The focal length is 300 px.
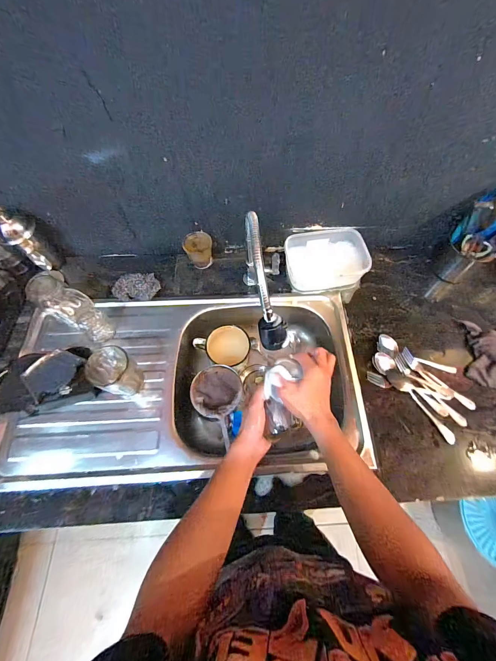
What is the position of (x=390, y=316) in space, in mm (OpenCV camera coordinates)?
(362, -39, 728)

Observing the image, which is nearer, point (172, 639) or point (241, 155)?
point (172, 639)

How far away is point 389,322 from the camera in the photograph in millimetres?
719

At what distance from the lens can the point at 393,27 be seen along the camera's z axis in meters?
0.459

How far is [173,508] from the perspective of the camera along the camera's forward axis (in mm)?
576

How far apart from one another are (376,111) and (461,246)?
14.60 inches

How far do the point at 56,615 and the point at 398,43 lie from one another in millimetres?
2051

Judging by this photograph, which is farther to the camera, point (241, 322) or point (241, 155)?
point (241, 322)

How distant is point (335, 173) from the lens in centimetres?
65.2

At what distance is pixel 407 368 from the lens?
2.145 ft

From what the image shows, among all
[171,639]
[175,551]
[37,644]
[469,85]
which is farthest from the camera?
[37,644]

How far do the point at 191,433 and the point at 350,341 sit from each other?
42.8 centimetres

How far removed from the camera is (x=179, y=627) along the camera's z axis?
0.356 m

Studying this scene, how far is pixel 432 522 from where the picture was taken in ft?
4.332

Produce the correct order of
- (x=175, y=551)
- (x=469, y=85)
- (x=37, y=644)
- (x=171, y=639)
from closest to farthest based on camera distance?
(x=171, y=639) → (x=175, y=551) → (x=469, y=85) → (x=37, y=644)

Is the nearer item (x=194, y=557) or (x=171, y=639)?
(x=171, y=639)

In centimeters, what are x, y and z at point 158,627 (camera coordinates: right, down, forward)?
(-9.2, 31.0, 35.1)

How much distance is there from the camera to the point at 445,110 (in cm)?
53.7

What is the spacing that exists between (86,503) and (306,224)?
74.5 centimetres

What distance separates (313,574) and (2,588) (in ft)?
4.473

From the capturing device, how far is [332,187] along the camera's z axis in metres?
0.671

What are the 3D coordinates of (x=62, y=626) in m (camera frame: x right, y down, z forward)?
(-0.698, 1.109, 1.284)

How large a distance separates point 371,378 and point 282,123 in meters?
0.594
